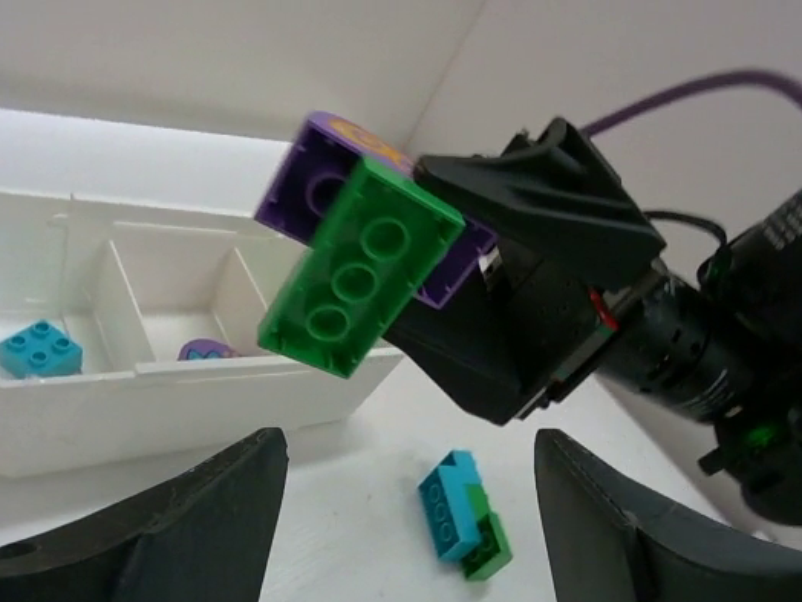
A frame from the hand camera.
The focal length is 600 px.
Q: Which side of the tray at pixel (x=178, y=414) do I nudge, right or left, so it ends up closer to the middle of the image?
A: left
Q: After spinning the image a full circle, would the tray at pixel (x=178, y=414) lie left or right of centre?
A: left
